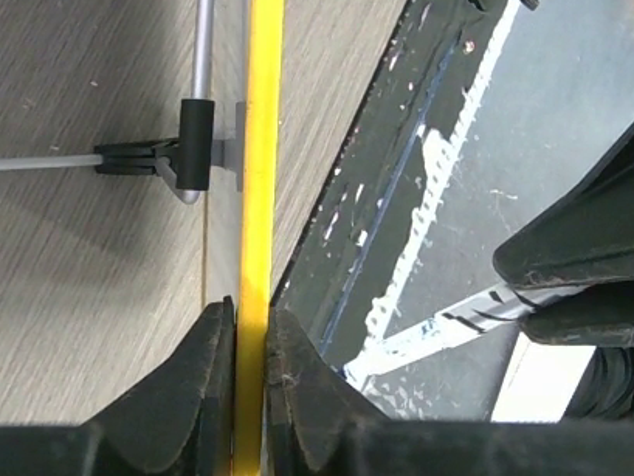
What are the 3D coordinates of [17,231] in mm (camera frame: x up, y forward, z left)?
(3, 280, 130)

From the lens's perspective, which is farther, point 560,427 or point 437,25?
point 437,25

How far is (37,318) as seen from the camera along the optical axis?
295 mm

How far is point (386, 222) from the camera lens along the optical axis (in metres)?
0.493

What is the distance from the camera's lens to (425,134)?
1.677 feet

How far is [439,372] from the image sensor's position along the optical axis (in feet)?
1.974

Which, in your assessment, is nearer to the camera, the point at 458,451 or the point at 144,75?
the point at 458,451

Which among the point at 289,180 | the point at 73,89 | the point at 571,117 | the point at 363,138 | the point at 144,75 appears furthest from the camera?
the point at 571,117

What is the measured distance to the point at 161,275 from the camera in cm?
34.7

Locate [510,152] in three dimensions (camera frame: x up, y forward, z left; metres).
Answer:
(0.077, 0.626, -0.174)

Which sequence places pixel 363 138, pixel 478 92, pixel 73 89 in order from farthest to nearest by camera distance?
pixel 478 92 → pixel 363 138 → pixel 73 89

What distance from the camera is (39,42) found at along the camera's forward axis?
272 millimetres

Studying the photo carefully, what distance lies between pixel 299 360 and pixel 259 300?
2.0 cm

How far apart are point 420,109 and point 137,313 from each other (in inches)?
10.67

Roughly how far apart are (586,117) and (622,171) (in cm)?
63.5

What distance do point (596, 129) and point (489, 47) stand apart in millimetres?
282

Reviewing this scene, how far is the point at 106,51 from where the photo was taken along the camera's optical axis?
297mm

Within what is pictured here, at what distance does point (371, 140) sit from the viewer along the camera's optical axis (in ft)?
1.527

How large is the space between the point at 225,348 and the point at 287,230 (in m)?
0.299

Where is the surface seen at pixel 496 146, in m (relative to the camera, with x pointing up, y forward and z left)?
(0.080, 0.603, -0.156)

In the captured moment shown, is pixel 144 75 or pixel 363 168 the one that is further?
pixel 363 168

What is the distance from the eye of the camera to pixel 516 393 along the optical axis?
2.385ft

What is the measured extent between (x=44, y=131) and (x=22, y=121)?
0.011 meters
